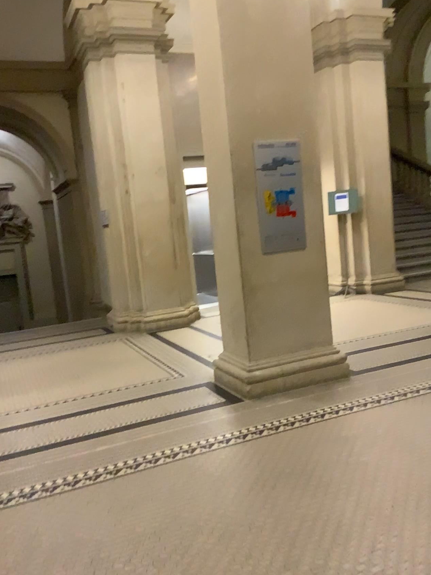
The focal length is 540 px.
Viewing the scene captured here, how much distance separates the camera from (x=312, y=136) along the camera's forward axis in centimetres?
464

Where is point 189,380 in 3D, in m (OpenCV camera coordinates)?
(-0.24, 0.84, 4.94)

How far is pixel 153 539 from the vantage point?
2565 millimetres

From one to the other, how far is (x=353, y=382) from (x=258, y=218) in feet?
5.23

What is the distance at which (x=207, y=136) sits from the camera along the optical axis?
4463 mm

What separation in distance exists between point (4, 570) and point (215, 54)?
372 cm

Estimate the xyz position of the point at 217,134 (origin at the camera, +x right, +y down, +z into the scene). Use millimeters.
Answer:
(17, -1254, 4429)

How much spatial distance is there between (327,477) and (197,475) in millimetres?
748

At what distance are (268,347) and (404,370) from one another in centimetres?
123

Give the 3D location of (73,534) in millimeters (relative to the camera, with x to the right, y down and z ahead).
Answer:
(-691, 1204, 2672)

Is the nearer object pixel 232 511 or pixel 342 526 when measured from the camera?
pixel 342 526

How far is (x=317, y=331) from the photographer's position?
15.6ft

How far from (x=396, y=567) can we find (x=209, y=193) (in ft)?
10.6

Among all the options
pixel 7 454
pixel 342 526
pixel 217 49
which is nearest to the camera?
pixel 342 526

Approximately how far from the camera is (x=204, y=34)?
4251 mm

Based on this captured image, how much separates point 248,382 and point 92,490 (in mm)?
1757

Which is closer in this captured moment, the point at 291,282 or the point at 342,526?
the point at 342,526

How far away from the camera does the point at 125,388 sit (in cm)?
492

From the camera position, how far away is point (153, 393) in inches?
187

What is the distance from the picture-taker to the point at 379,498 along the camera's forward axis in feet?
8.99

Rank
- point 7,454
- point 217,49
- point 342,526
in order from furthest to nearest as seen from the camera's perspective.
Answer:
point 217,49 > point 7,454 > point 342,526

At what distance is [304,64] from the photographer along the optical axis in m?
4.55
